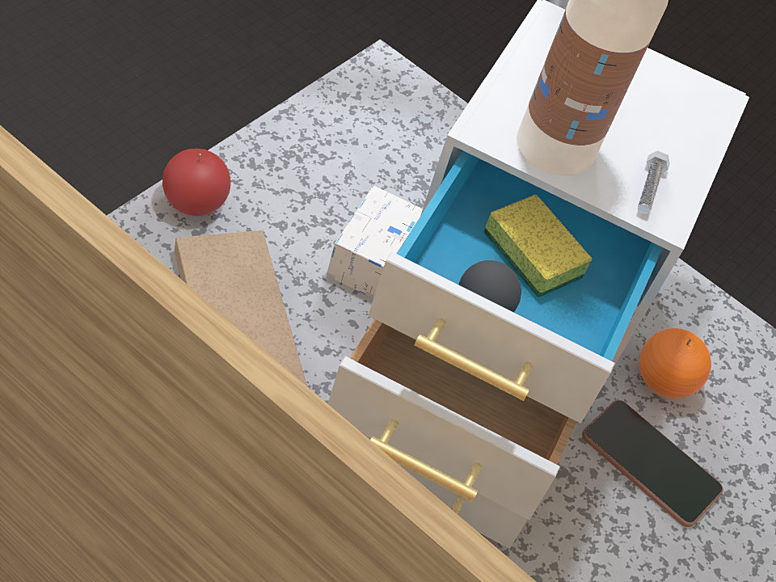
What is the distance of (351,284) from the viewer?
1413 millimetres

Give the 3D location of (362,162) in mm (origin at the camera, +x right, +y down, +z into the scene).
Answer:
(-30, -152, 1538)

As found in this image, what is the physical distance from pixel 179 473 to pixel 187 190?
0.639 m

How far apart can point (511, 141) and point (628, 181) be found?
114 millimetres

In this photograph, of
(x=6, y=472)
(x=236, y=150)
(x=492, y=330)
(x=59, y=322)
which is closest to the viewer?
(x=59, y=322)

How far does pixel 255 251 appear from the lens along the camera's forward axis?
139.1 centimetres

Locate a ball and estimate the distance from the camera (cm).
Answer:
[493,283], 112.9 cm

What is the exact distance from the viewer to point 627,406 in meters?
1.384

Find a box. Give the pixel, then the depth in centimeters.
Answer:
(371,240), 139.0 centimeters

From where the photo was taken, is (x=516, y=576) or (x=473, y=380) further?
(x=473, y=380)

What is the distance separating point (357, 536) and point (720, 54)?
9.296ft

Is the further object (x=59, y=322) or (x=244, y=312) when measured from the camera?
(x=244, y=312)

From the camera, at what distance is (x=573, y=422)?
1.158 meters

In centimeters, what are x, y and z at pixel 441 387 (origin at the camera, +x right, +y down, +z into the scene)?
(5.1, 9.2, 123.1)

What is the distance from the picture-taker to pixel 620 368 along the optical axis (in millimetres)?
1425

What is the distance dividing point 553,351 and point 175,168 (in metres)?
0.516

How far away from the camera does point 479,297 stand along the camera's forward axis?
108.4 cm

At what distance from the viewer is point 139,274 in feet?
2.296

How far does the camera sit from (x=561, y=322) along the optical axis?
1.189 m
